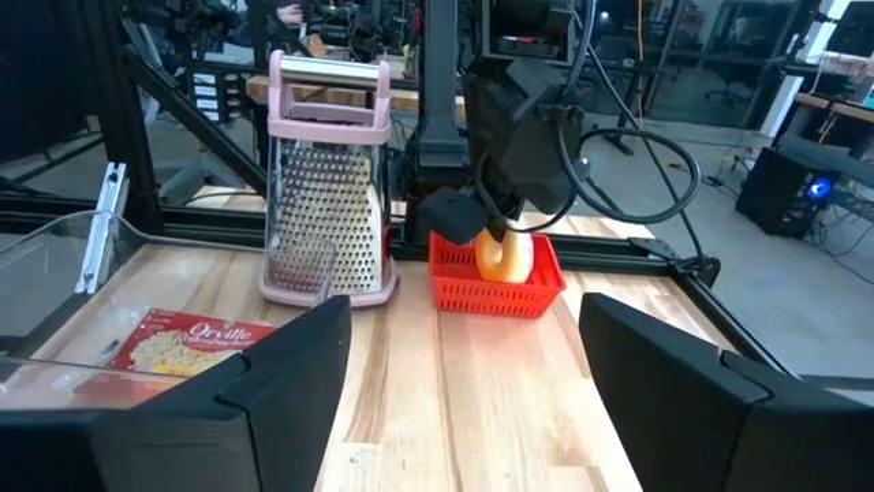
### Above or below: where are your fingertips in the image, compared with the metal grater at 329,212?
Below.

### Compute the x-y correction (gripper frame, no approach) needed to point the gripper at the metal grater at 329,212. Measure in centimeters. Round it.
12cm left, then 8cm down.

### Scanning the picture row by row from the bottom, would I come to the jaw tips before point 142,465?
No.

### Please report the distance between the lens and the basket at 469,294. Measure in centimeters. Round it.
50cm.

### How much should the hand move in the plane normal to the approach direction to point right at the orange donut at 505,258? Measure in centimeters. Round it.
7cm right, then 13cm down.

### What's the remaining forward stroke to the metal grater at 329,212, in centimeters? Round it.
35cm.

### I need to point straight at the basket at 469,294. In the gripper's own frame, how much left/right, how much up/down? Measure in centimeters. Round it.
3cm right, then 18cm down.

